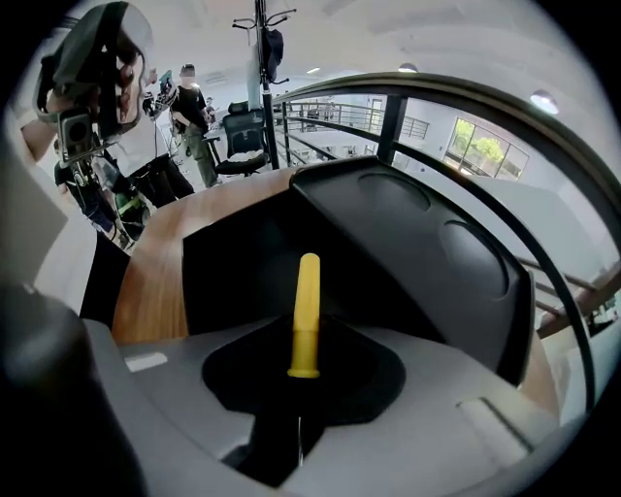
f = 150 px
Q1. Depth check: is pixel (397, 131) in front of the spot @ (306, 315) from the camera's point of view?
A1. No

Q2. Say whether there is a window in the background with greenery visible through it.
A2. Yes, there is a window with greenery visible through it.

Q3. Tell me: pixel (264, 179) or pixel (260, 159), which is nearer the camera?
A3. Pixel (264, 179)

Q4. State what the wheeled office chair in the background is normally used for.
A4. It is normally used for sitting at a desk.

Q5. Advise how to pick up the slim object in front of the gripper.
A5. Grip it gently around the middle.

